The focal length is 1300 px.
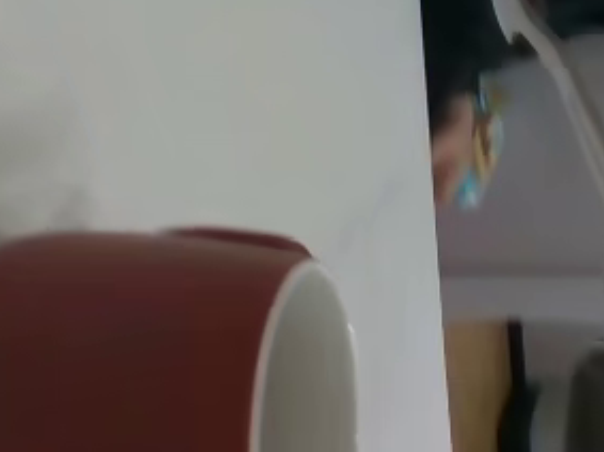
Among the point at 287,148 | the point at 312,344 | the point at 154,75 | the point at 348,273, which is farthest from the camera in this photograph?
the point at 348,273

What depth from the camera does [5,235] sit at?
13.07 inches

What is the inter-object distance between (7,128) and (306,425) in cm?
10.8

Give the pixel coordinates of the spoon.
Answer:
(579,114)

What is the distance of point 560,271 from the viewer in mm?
1747

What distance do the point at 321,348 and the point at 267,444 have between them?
0.089 feet

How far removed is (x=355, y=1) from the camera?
665 millimetres

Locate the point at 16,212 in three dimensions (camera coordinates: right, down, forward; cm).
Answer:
(-7.5, -0.4, 33.8)

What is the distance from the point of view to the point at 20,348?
0.27 meters

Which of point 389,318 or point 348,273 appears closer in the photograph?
point 348,273

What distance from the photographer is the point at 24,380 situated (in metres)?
0.27

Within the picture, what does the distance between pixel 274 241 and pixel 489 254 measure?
145.2 cm

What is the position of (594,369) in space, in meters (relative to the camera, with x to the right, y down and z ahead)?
(0.027, 0.013, 0.124)

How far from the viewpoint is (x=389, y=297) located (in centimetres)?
72.8

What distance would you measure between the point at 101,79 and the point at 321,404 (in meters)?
0.12

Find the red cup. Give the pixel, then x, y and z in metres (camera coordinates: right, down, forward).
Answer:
(109, 444), at (-0.038, 0.043, 0.260)

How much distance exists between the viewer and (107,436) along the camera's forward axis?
0.26 metres

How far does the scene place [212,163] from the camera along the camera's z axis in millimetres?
471

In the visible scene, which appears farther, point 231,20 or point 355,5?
point 355,5
